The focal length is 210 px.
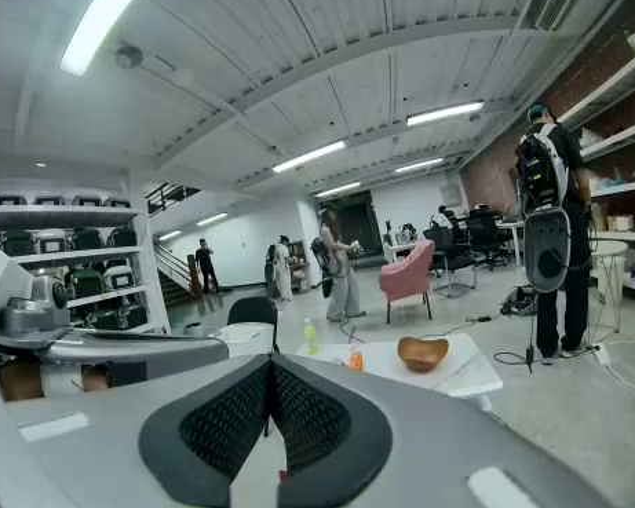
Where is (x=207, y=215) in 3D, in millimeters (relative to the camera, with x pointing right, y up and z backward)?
(-2784, 1003, -4764)

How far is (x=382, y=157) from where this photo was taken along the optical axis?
16.222 feet

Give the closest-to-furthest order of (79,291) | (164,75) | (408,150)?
(79,291), (164,75), (408,150)

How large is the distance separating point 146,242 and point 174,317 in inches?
94.30

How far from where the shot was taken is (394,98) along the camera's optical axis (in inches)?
102.16

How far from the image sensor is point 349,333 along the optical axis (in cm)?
234.8

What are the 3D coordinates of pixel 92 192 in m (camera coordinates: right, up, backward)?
(-2.858, 0.835, -1.672)

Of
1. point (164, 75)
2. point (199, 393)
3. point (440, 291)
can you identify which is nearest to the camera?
point (199, 393)

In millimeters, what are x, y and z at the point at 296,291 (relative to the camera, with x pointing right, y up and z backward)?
(-502, -935, -5157)

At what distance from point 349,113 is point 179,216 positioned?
15.264ft

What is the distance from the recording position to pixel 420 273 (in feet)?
7.551

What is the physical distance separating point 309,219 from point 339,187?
1.175 meters

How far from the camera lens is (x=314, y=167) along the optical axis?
4589 mm

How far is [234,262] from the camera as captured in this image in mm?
4962

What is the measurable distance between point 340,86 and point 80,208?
3.116m

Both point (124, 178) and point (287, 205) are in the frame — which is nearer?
point (124, 178)

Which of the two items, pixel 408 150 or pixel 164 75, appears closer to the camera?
pixel 164 75

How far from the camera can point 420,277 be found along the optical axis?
2.309 m

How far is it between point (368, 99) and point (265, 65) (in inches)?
62.12

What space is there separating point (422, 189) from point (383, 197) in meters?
1.107

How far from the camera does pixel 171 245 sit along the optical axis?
4.952 m

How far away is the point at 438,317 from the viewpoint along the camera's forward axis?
2.233m
